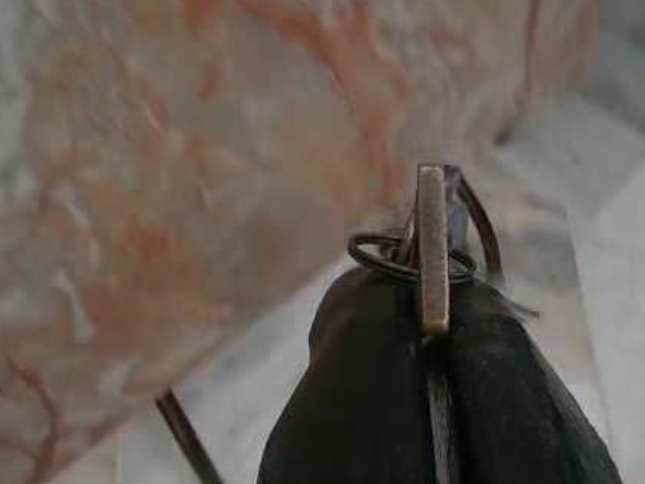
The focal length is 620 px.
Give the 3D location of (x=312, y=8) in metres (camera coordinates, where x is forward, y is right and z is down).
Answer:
(0.437, -0.007, -0.164)

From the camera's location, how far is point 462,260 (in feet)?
0.283

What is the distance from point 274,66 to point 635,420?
614mm

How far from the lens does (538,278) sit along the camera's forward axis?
868 mm

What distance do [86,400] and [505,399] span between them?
51.6 centimetres

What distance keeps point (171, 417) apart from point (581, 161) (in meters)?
0.711

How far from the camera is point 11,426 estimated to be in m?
0.477

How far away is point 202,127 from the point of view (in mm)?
432

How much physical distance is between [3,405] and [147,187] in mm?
193

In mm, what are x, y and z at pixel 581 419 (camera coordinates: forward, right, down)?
(61, 27, 18)

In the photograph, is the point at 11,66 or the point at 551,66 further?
the point at 551,66

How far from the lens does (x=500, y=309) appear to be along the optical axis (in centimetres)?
7.5

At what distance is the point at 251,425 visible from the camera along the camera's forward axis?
2.624ft

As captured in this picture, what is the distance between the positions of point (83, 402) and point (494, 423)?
0.516m

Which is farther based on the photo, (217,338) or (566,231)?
(566,231)

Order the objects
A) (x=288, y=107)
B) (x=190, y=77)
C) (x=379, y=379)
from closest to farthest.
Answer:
1. (x=379, y=379)
2. (x=190, y=77)
3. (x=288, y=107)

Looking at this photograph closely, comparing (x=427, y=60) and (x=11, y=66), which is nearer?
(x=11, y=66)

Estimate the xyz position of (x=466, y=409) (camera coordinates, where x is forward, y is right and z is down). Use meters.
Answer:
(0.062, 0.015, 0.017)

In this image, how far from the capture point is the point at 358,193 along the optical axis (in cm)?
61.2

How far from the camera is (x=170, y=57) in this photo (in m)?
0.384

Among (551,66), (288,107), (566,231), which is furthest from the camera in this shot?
(566,231)

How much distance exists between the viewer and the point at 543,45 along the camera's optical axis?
70.2 cm

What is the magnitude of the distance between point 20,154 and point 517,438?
359mm
